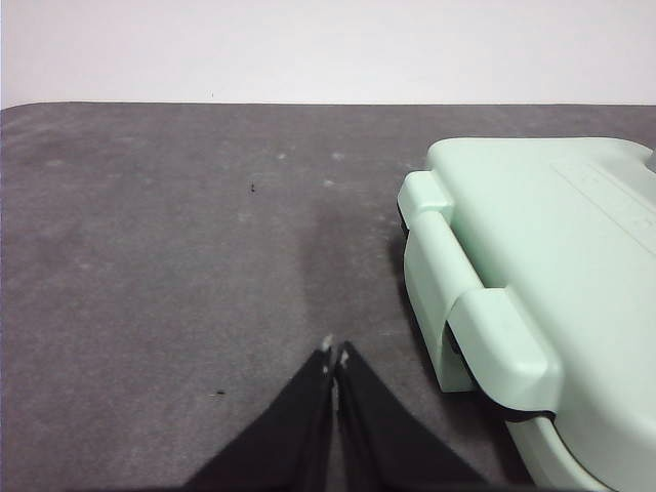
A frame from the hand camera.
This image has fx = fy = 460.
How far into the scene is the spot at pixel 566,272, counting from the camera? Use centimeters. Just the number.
20.5
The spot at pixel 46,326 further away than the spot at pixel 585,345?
yep
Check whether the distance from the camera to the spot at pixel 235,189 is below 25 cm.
nope
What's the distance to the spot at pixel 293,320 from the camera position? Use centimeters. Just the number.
30.2
